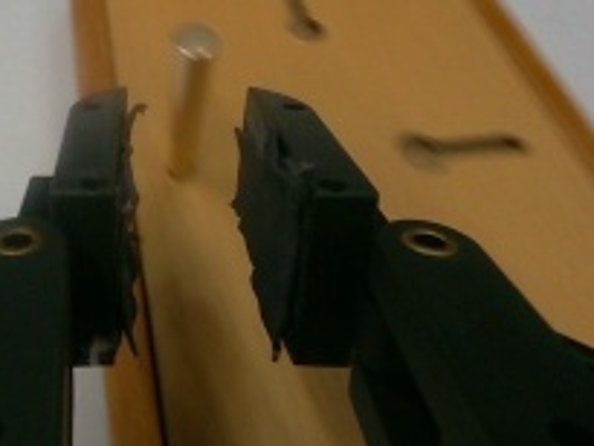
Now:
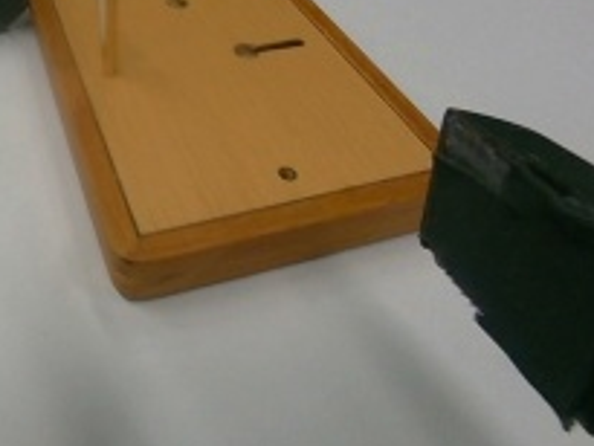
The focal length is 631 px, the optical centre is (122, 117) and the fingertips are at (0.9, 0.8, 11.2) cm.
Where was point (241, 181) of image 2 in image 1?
out of view
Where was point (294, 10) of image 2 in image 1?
[504, 67]
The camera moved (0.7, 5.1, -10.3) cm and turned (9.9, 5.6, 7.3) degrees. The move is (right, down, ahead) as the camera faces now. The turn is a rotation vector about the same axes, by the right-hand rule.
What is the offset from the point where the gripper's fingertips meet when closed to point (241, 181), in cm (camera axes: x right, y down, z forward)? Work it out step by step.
In image 1: out of view, so can't triangulate
Estimated depth ≈ 19.7 cm
Right of the camera = (x - centre x) × depth / focal length = (241 - 122) × 19.7 / 631 = 3.7 cm
Down from the camera = (y - centre y) × depth / focal length = (181 - 117) × 19.7 / 631 = 2.0 cm
Offset = (right, down, depth) - fingertips = (3.7, 2.0, 19.7) - (0.9, 0.8, 11.2) = (2.8, 1.2, 8.5) cm
Is that point where the fingertips would close? no
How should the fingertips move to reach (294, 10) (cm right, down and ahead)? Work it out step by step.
In image 1: (504, 67)
Lens distortion: small
Without the rotation = (504, 67) rotated by (-9.9, -5.6, -7.3) degrees = (421, 134)
Disparity in x = 421 - 294 = 127 px
Pixels from centre = 421 - 122 = 299 px
Depth = (focal length × move right - pixels from centre × move ahead) / disparity = (631 × 0.7 - 299 × (-10.3)) / 127 = (441.7 - (-3079.7)) / 127 = 3521.4 / 127 = 27.7 cm
Right of the camera = (x - centre x) × depth / focal length = (294 - 122) × 27.7 / 631 = 7.6 cm
Down from the camera = (y - centre y) × depth / focal length = (10 - 117) × 27.7 / 631 = -4.7 cm
Offset = (right, down, depth) - fingertips = (7.6, -4.7, 27.7) - (0.9, 0.8, 11.2) = (6.7, -5.5, 16.5) cm
Is that point where the fingertips would close? no
